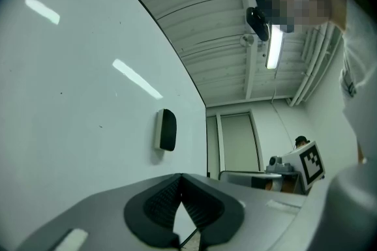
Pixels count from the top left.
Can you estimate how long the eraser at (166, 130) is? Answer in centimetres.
10.9

